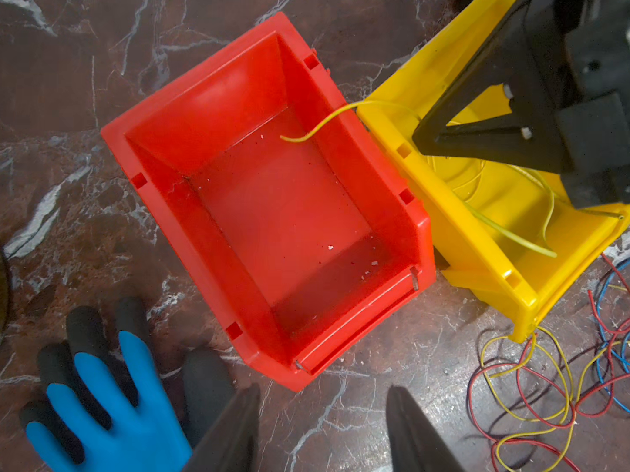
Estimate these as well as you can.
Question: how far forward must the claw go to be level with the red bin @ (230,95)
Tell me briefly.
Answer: 5.5 inches from the fingertips.

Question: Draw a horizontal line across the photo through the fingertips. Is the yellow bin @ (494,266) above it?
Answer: Yes.

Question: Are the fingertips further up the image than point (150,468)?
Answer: Yes.

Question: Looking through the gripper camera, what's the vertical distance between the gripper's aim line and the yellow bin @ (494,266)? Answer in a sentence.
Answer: It's 0.1 inches up.

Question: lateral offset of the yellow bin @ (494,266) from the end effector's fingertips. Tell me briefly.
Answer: Estimate: 3.7 inches to the right.

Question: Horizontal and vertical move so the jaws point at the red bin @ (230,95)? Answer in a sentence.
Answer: Adjust 2.3 inches to the left and 3.1 inches up.

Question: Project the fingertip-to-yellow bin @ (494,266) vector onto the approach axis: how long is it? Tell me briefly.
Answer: Close to 2.9 inches.

